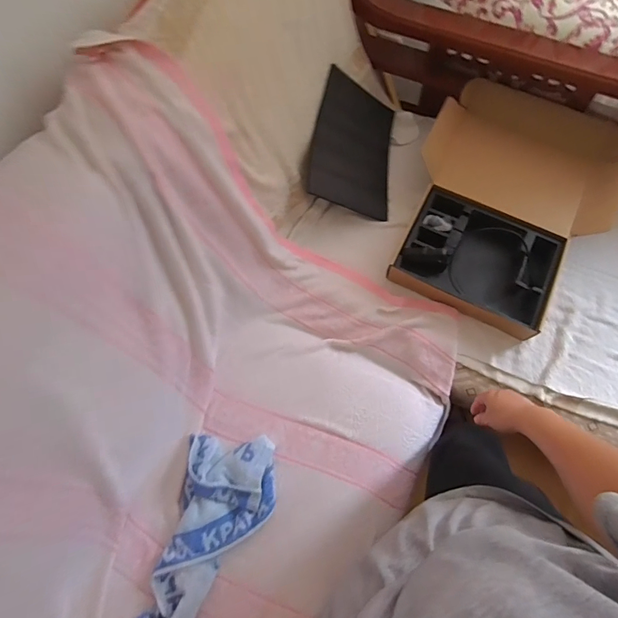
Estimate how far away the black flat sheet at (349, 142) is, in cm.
100.5
